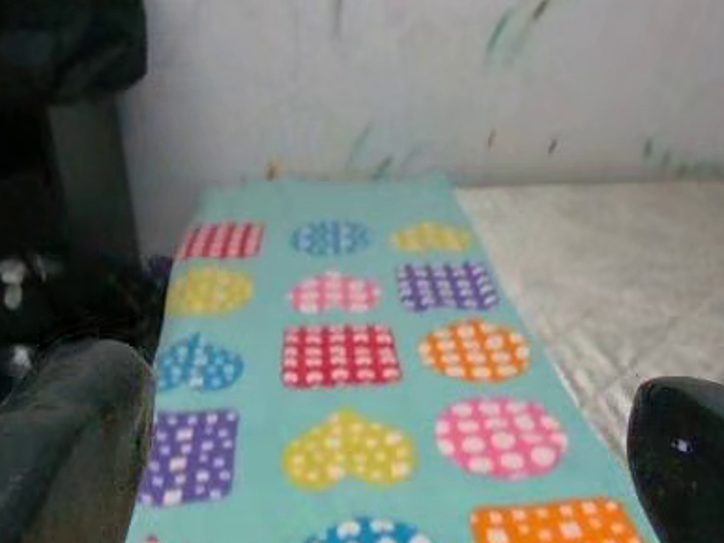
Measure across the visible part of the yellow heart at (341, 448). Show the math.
Actual size ~ 12.2 cm
Opposite edges: (284, 453), (413, 443)
Size in pixels = sqrt((413 - 284)**2 + (453 - 443)**2) = 129 px
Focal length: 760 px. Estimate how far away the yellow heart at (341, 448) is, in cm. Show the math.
Distance from the camera = focal length * actual size / size in pixels = 760 * 12.2 / 129 = 71.9 cm
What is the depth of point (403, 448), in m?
0.719
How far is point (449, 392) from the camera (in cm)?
80.1
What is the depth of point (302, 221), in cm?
120.3
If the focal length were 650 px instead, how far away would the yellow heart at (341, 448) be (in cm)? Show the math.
Distance from the camera = focal length * actual size / size in pixels = 650 * 12.2 / 129 = 61.5 cm
